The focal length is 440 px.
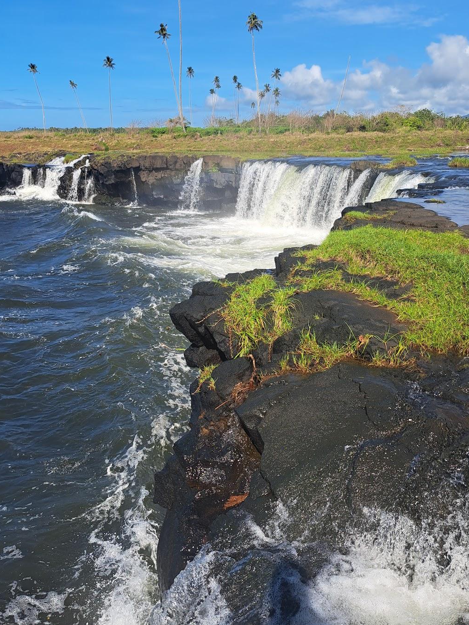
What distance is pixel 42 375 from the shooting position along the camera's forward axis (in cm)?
913

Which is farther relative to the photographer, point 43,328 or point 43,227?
point 43,227

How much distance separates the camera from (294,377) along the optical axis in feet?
16.5

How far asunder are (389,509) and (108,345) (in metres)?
8.04

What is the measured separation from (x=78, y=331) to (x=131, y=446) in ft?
16.3

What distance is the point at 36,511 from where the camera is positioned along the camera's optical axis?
19.4 ft

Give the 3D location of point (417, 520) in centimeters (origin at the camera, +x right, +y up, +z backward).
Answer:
(139, -158, -334)

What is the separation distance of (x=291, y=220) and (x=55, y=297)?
1179 centimetres

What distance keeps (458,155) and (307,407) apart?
27743 mm

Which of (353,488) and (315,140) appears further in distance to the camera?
(315,140)

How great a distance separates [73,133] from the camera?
59926mm

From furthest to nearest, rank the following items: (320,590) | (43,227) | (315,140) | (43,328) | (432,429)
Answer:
(315,140) > (43,227) > (43,328) > (432,429) > (320,590)

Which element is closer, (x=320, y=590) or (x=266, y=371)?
(x=320, y=590)

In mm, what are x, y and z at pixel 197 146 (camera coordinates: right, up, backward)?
(-3413, 15519, -40503)

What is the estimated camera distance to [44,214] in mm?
26457

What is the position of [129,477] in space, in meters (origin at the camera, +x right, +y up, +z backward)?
(-1.53, -2.39, -6.41)

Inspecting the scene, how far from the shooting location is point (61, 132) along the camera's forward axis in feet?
208

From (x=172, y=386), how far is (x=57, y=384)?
2.34m

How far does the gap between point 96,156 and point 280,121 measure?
33.1m

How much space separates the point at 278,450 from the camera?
4.13 meters

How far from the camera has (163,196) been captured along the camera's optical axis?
2958 cm

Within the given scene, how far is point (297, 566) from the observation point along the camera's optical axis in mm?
3289

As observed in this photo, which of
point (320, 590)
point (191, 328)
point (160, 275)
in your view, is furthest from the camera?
point (160, 275)
